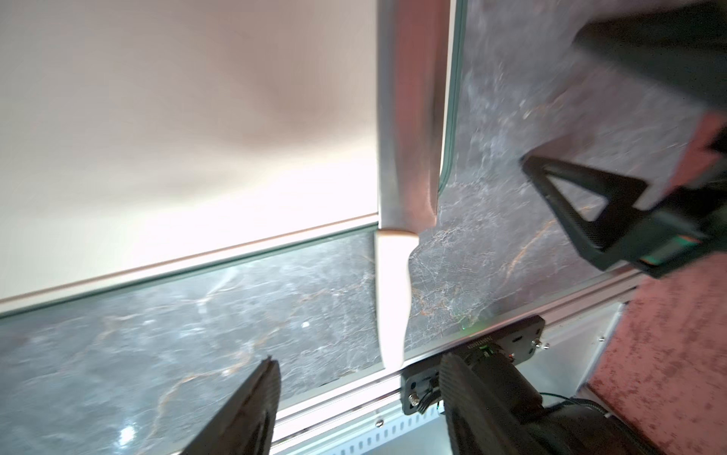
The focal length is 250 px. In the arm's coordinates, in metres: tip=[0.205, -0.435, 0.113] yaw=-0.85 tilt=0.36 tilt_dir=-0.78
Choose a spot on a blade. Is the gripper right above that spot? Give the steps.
Blade: at (412, 21)
Where the gripper would land: (314, 248)
Gap right in the image ≈ 0.062 m
Gap up in the image ≈ 0.120 m
Image right, in the arm's axes = (cos(yaw), sin(yaw)) = (cos(-0.85), sin(-0.85)) = (0.660, -0.751)
Image up, in the arm's axes = (-sin(yaw), cos(yaw)) = (0.751, 0.660)
Move = gap right × image right + gap up × image up = 0.062 × (0.660, -0.751) + 0.120 × (0.751, 0.660) = (0.131, 0.033) m
Target = tip + move = (0.205, -0.435) + (0.131, 0.033) = (0.336, -0.402) m
Length of the move = √(0.131² + 0.033²) = 0.135 m
Lined up (within 0.02 m)? 0.135 ≥ 0.02, so no
